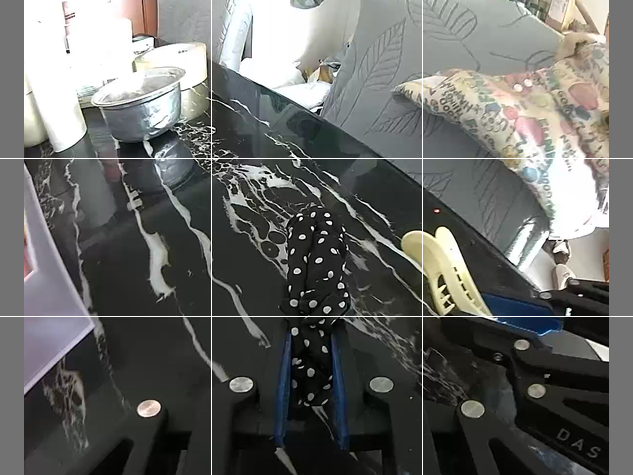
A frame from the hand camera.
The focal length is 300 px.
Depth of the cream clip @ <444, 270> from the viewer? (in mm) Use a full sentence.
The camera depth at the cream clip @ <444, 270> is 152 millimeters.
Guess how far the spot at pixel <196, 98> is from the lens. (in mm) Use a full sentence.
The spot at pixel <196, 98> has a depth from the camera of 315 millimeters.
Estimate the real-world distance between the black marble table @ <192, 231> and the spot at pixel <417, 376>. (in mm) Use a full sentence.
Measured in 3D, the distance from the black marble table @ <192, 231> to the spot at pixel <417, 376> is 162 millimeters.
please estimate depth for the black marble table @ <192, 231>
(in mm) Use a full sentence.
From the look of it, the black marble table @ <192, 231> is 185 millimeters from the camera.
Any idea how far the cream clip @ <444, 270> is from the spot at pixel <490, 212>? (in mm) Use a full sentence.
The actual distance between the cream clip @ <444, 270> and the spot at pixel <490, 212> is close to 241 millimeters.
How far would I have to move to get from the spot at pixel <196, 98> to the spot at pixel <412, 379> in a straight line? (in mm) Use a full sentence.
The direct distance between the spot at pixel <196, 98> and the spot at pixel <412, 379> works out to 358 millimeters.
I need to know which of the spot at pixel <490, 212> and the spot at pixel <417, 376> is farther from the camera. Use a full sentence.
Comparing the spot at pixel <490, 212> with the spot at pixel <417, 376>, the object at greater depth is the spot at pixel <490, 212>.
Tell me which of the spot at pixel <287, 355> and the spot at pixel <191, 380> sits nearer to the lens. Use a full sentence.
Comparing how far the spot at pixel <287, 355> and the spot at pixel <191, 380> are from the camera, the nearer is the spot at pixel <287, 355>.
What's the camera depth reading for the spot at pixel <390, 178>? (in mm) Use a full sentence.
The depth of the spot at pixel <390, 178> is 246 millimeters.
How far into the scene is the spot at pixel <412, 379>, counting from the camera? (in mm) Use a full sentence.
The spot at pixel <412, 379> appears at a camera distance of 139 millimeters.
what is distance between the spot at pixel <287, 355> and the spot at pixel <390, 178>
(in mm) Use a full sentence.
The actual distance between the spot at pixel <287, 355> and the spot at pixel <390, 178> is close to 191 millimeters.
